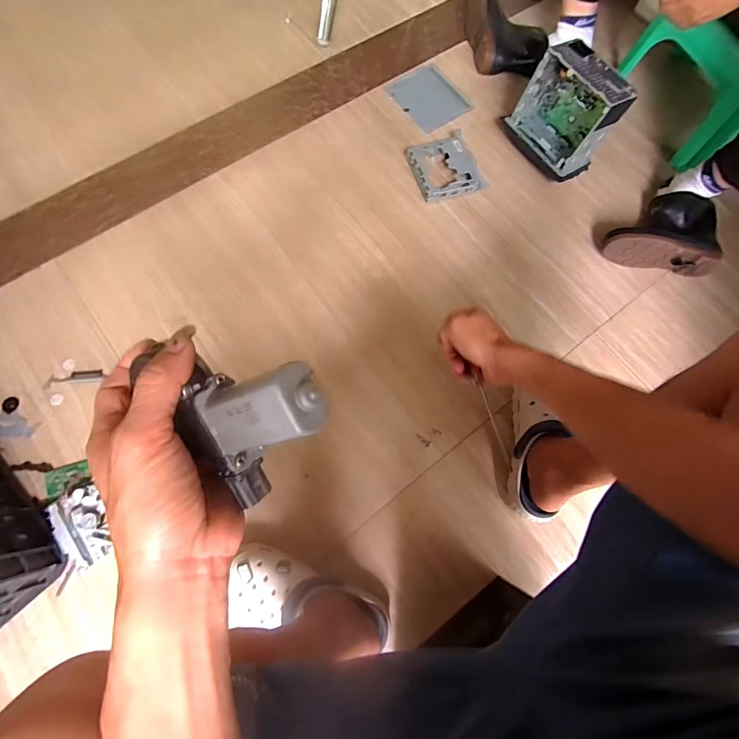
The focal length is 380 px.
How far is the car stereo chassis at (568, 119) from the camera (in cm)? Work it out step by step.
Endpoints: (601, 58), (529, 161)
Physical size ≈ 27.6 cm
Size in the image = √((601 - 529)² + (161 - 58)²) = 126 px
Depth = focal length · physical size / size in the image = 380 · 27.6 / 126 = 83.2 cm
